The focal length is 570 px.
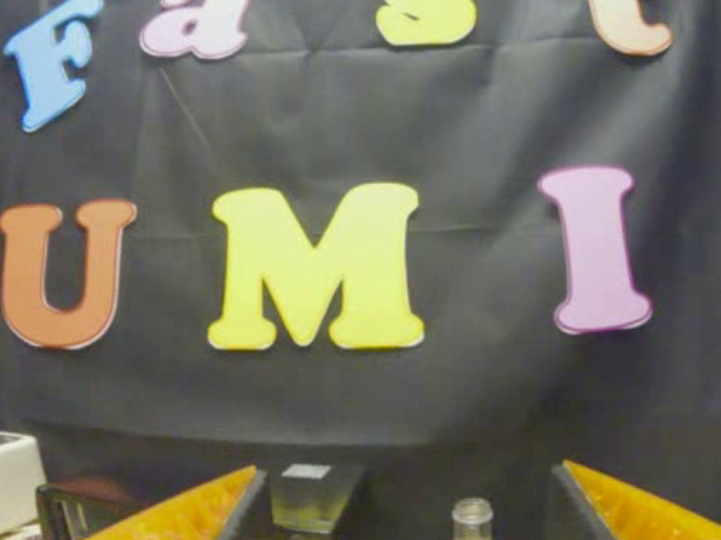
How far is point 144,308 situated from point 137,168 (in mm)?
283

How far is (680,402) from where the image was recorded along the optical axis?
0.783 metres

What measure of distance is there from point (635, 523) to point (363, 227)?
0.795 m

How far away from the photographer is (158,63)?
0.948m

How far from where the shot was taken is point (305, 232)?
35.19 inches

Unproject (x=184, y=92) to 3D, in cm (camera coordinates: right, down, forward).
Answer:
(-33.1, -37.0, 94.3)

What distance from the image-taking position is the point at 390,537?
811 mm

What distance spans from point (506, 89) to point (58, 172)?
32.94 inches

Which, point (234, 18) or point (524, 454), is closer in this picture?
point (524, 454)

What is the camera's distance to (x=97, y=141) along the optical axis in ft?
3.056

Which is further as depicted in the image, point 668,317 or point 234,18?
point 234,18

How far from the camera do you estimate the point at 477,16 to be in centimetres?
91.7

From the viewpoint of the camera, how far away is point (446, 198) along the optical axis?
34.52 inches

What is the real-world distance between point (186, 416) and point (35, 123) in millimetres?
687

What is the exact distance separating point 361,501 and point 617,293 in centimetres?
53.3

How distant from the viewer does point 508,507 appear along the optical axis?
2.615 ft

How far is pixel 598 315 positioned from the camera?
32.05 inches

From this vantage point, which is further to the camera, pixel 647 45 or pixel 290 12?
pixel 290 12

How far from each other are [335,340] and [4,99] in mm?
856

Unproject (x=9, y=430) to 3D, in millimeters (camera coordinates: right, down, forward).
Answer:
(-684, 351, 875)

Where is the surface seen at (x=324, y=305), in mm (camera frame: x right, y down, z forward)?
(-57, 64, 873)
